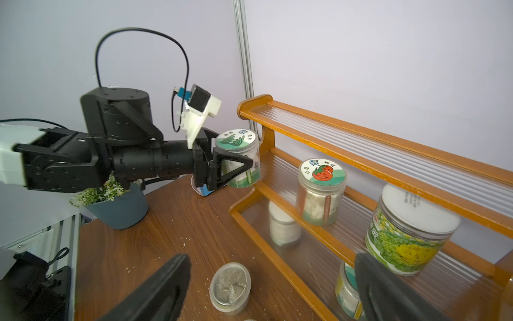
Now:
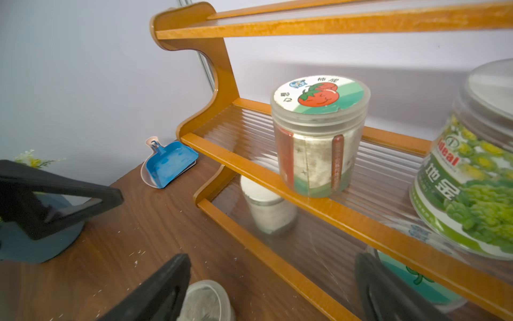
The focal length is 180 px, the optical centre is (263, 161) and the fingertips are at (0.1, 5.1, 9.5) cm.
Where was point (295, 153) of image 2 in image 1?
[306, 199]
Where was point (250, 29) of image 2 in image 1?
[293, 134]
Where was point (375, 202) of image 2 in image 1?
[345, 234]
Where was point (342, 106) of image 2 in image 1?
[332, 183]
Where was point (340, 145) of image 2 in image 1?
[329, 200]
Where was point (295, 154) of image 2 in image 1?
[306, 199]
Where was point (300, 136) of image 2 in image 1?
[310, 192]
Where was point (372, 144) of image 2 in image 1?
[349, 198]
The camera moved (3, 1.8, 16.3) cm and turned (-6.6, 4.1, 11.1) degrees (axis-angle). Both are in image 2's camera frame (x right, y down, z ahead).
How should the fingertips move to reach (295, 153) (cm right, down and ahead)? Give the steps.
Match in image 1: (306, 199)
Lens distortion: small, but non-square pixels can throw off triangulation
Estimated depth ≈ 16.2 cm
Right of the camera = (x - centre x) * depth / focal length = (295 - 263) * 16.2 / 180 = 2.9 cm
Down from the camera = (y - centre y) * depth / focal length = (153 - 161) * 16.2 / 180 = -0.7 cm
From the fingertips = (right, down, depth) - fingertips = (2.9, -0.7, 16.2) - (0.1, 5.1, 9.5) = (2.8, -5.8, 6.7) cm
Is that point where the fingertips would close? no
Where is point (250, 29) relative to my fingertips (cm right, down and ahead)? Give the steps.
Match in image 1: (293, 134)
Lens distortion: small, but non-square pixels can throw off triangulation
Estimated depth ≈ 16.0 cm
Right of the camera ≈ -1.2 cm
Down from the camera ≈ -11.0 cm
From the fingertips = (right, down, depth) - fingertips = (-1.2, -11.0, 16.0) - (0.1, 5.1, 9.5) = (-1.3, -16.1, 6.5) cm
Is that point where the fingertips would close? no
